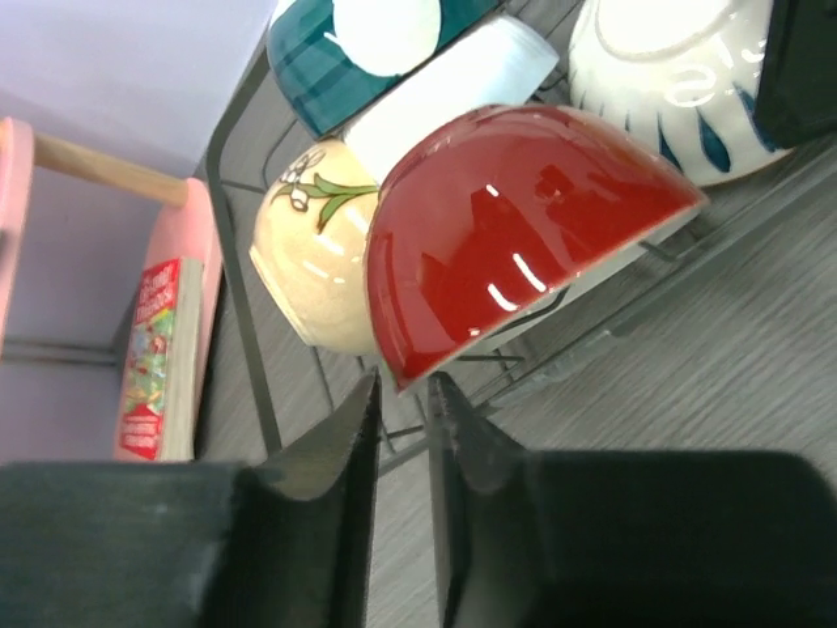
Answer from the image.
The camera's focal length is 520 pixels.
Which way must you shift to be aligned with the dish rack at 544,356: left or right?
Answer:
The dish rack at 544,356? right.
Does the red bowl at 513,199 lie left or right of the jaws?
Answer:
Easy: right.
Forward distance along the tool axis, fingertips to the red bowl, in cm?
Answer:
Looks like 2.4 centimeters.
How far in front of the tool tip does the dish rack at 544,356 sit along the approach axis, ignoring sideways offset, in cm?
Answer:
7.7 centimeters in the pointing direction.
